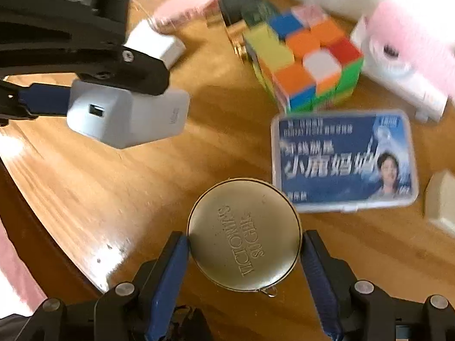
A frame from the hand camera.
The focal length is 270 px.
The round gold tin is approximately 0.051 meters in width.
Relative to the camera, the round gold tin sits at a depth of 0.113 meters.
